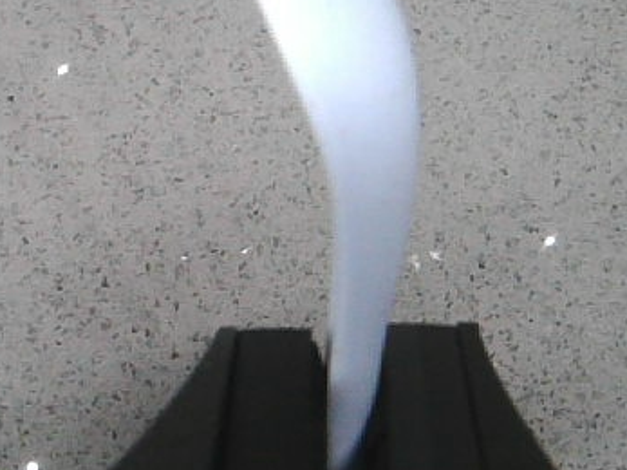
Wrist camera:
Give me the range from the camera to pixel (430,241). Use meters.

about 0.341 meters

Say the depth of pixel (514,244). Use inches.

about 13.4 inches

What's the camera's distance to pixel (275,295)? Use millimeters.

about 335 millimeters

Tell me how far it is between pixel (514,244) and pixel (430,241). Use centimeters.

about 3.2 centimeters

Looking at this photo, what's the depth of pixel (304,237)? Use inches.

about 13.5 inches

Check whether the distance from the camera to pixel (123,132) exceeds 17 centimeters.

yep

